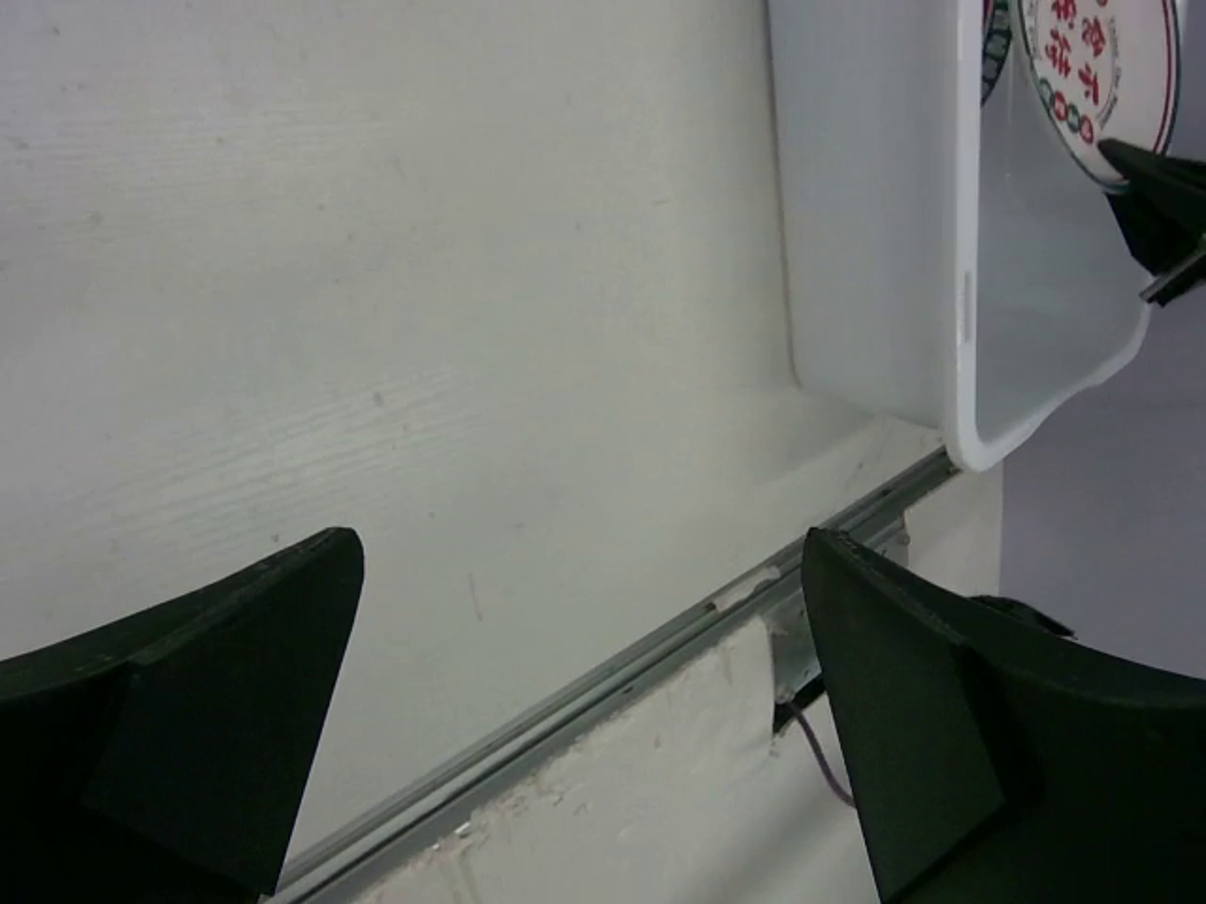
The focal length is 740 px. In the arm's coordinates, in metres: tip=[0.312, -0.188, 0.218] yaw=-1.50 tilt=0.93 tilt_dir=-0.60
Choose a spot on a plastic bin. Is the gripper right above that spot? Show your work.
Plastic bin: pixel (965, 281)
Where the gripper would land: (270, 421)
Error right in the image ≈ 0.317 m
Error up in the image ≈ 0.059 m
Image right, in the arm's axes = (cos(yaw), sin(yaw)) = (cos(-1.50), sin(-1.50)) = (0.071, -0.997)
Image up, in the arm's axes = (-sin(yaw), cos(yaw)) = (0.997, 0.071)
Move = error right × image right + error up × image up = 0.317 × (0.071, -0.997) + 0.059 × (0.997, 0.071) = (0.081, -0.312) m
New position = tip + move = (0.312, -0.188) + (0.081, -0.312) = (0.393, -0.500) m
Distance to move = √(0.081² + (-0.312)²) = 0.322 m
Lined up (within 0.02 m)? 0.322 ≥ 0.02, so no
